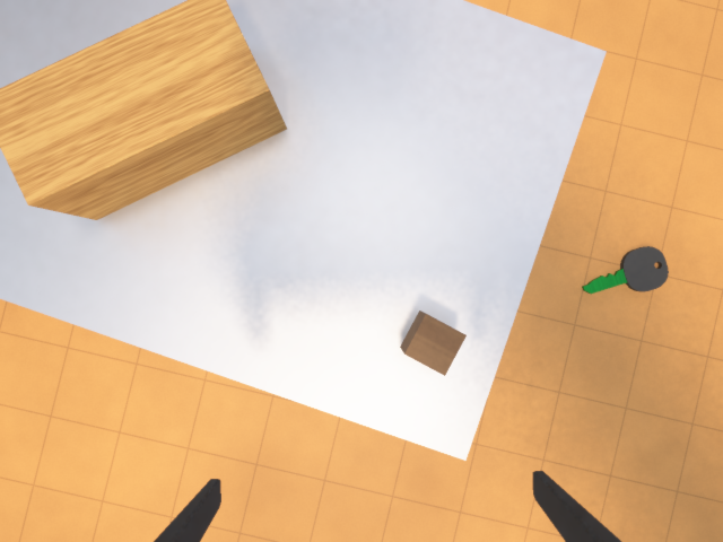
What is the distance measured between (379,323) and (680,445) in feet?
0.58

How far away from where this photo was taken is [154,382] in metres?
0.24

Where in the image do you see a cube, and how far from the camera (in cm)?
(432, 342), 22.1 cm

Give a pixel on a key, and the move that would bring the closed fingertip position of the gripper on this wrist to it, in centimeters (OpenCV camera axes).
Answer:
[634,272], offset (14.3, -6.9, 9.7)

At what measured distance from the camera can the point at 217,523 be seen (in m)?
0.24

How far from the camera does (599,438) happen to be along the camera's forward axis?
0.804 feet

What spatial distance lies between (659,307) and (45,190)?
0.31 metres

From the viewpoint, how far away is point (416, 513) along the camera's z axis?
243mm

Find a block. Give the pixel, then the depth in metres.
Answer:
[136, 112], 0.192 metres

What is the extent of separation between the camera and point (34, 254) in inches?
9.51

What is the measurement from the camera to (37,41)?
0.798 feet

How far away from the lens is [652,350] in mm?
246

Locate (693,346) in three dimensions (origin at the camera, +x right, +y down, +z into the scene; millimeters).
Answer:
(182, 41, 246)

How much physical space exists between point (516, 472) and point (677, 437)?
3.55 inches

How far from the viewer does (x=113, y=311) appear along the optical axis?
0.793ft

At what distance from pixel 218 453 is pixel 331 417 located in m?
0.06

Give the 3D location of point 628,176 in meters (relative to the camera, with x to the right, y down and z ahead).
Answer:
(0.147, -0.052, 0.247)
